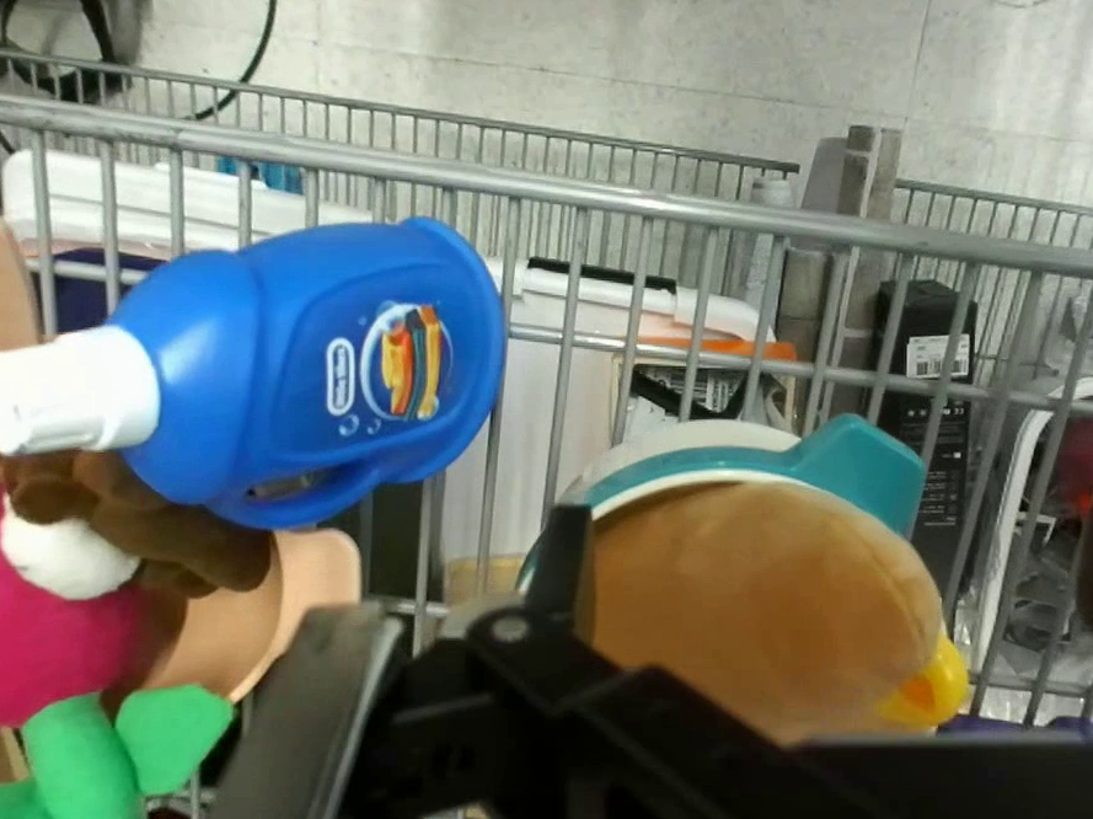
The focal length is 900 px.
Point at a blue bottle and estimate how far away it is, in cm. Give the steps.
Position in the image: (285, 373)
Endpoints: (214, 252), (270, 527)
Size in pixels = √((270 − 214)² + (527 − 252)²) = 281 px
Physical size ≈ 6.6 cm
Depth = focal length × physical size / size in pixels = 900 × 6.6 / 281 = 21.1 cm
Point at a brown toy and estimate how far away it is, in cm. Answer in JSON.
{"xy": [766, 594], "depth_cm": 20.5}
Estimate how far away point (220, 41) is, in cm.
92.9
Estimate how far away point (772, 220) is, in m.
0.266
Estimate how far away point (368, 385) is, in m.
0.217
